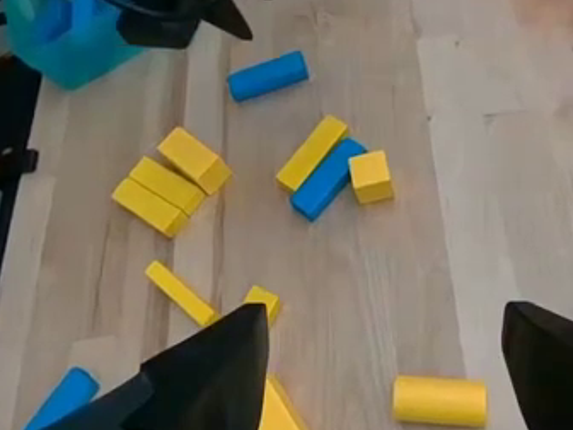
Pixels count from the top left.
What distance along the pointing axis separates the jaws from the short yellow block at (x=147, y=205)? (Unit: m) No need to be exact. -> 0.38 m from the fingertips.
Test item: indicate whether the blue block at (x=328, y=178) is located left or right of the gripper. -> It's left for the blue block at (x=328, y=178).
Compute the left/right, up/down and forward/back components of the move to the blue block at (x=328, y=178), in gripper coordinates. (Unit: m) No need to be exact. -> Move 0.02 m left, 0.07 m down and 0.35 m forward.
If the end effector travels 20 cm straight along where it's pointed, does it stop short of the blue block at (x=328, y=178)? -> Yes.
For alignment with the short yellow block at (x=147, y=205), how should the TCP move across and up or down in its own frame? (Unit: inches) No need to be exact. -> It's 7 in left and 4 in down.
